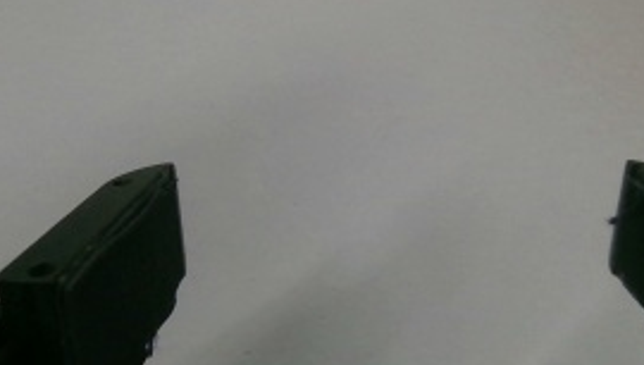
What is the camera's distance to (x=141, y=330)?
81mm

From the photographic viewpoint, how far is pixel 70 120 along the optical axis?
179mm

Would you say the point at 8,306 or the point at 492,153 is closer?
the point at 8,306

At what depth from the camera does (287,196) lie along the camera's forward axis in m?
0.163

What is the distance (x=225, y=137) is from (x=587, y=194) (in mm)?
122

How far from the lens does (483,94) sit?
0.626ft

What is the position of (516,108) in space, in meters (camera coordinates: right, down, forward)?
(0.072, -0.027, 0.187)

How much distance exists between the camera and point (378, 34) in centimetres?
20.8

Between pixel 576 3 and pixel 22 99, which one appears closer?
pixel 22 99

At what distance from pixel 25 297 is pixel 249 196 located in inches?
3.98

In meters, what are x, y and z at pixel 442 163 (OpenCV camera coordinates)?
(0.040, -0.007, 0.172)

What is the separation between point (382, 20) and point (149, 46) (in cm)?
9.5

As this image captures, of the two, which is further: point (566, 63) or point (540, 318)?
point (566, 63)

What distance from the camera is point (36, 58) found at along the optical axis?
196mm

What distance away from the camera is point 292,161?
6.75 inches

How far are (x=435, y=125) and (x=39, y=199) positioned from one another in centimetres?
13.0

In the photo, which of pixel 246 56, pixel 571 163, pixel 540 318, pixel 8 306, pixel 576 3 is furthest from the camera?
pixel 576 3

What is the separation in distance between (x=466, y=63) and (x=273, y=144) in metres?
0.085

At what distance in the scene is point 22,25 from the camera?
0.206 metres

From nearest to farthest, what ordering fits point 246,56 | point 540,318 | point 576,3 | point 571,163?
point 540,318
point 571,163
point 246,56
point 576,3

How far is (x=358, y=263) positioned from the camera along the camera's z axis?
15.1cm

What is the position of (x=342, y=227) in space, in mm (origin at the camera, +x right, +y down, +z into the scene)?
(6, 13, 157)
